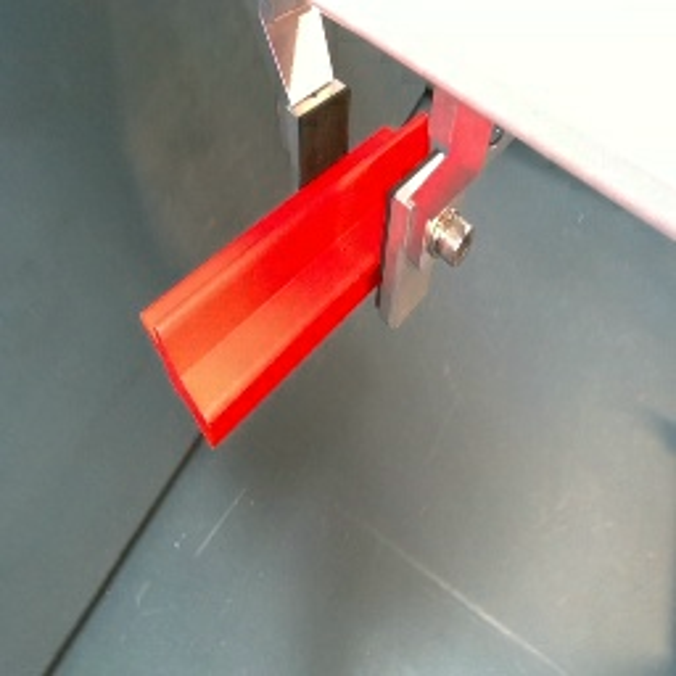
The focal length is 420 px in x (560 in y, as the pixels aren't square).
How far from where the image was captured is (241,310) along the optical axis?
0.116m

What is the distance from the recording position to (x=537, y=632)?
0.165 meters

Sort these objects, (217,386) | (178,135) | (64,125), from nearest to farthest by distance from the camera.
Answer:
(217,386) < (64,125) < (178,135)

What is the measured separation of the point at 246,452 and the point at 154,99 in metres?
0.128

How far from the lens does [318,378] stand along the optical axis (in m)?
0.216

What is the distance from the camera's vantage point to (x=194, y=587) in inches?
6.75

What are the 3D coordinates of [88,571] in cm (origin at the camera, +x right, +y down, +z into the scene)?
(-9.6, 6.9, 16.2)

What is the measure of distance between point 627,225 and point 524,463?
16.1 cm

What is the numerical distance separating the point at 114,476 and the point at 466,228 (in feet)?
0.501

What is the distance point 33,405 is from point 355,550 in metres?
0.134

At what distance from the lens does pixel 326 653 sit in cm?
16.1

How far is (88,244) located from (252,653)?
0.455 ft

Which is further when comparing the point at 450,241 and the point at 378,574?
the point at 378,574

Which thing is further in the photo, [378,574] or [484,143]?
[378,574]

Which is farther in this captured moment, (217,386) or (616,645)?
(616,645)

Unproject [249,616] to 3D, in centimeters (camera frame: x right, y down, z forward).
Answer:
(-3.3, 8.4, 16.7)

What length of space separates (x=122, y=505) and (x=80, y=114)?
0.397ft

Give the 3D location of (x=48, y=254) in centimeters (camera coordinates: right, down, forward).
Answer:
(-10.8, -2.5, 15.7)

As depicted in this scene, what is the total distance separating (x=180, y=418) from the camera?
0.188m

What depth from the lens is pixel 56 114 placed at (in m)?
0.160

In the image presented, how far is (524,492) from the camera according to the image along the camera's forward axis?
0.190 meters

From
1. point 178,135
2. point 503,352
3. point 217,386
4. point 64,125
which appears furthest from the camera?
point 503,352

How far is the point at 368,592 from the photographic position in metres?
0.171
